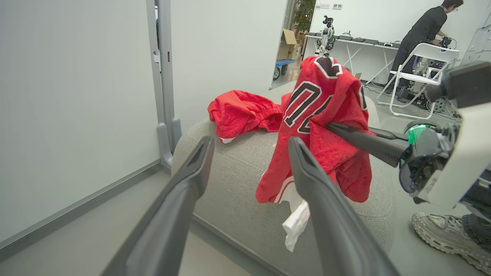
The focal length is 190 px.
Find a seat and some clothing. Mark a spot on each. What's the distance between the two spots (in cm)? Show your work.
Seat: pixel (427, 51), depth ≈ 165.5 cm
Clothing: pixel (244, 112), depth ≈ 42.0 cm
Gap across the image ≈ 183.7 cm
Depth gap = 165.5 - 42.0 = 123.5 cm
Distance = √(gap across the image² + depth gap²) = √(183.7² + 123.5²) = 221.4 cm
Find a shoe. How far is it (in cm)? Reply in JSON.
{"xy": [439, 228], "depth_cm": 62.3}
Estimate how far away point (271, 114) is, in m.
0.489
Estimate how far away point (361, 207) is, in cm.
33.7
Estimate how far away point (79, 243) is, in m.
0.506
